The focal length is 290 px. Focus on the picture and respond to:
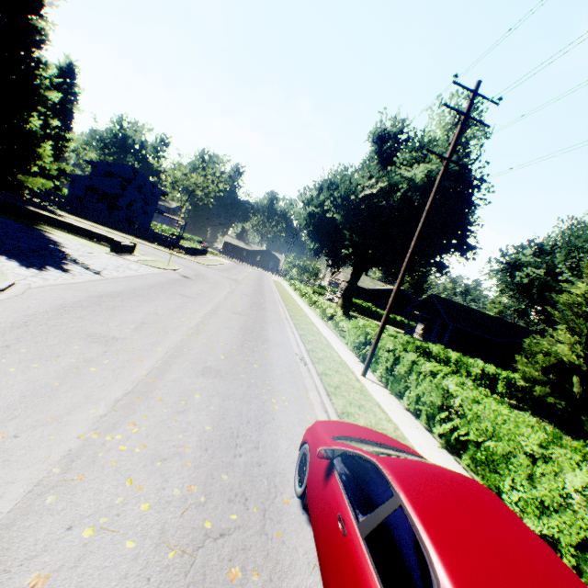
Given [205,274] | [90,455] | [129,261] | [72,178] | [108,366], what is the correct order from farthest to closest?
[72,178], [205,274], [129,261], [108,366], [90,455]

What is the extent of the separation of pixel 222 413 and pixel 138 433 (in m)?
1.66

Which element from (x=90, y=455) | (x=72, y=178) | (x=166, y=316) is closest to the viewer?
(x=90, y=455)

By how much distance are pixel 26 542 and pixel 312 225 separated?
3474cm

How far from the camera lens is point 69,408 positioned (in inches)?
176

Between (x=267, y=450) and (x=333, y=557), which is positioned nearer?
(x=333, y=557)

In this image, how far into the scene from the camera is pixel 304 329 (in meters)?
17.2

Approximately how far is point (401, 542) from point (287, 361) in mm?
8264

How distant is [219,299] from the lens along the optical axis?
1747 cm

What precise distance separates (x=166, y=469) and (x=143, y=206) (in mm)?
45442

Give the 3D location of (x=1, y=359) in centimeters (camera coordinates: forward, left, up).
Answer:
(500, 498, -112)

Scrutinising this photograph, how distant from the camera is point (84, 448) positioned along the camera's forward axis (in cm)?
386

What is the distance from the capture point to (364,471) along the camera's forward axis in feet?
10.4

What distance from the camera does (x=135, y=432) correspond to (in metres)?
4.46

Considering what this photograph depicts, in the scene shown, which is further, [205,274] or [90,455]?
[205,274]

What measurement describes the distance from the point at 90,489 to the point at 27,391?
7.24 ft

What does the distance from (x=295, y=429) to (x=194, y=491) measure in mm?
2768

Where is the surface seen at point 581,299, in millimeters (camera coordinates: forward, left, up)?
(15773, -15404, -320)

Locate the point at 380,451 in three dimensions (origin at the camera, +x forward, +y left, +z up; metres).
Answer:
(3.52, -1.04, -1.89)

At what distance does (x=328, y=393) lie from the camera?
8602 millimetres

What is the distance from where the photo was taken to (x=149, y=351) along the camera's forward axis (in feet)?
24.0

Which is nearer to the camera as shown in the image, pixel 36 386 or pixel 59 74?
pixel 36 386

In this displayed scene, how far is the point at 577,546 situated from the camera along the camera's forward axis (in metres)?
5.62
